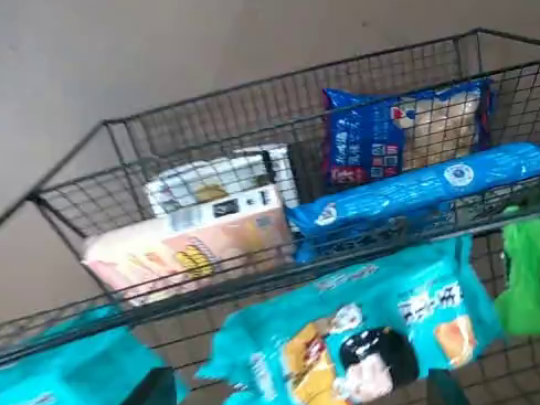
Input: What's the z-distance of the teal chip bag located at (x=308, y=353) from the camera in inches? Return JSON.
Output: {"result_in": 6.1}
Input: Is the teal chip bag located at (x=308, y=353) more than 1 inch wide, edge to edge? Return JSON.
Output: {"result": true}
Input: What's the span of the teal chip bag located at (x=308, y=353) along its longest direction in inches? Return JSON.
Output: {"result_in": 4.0}
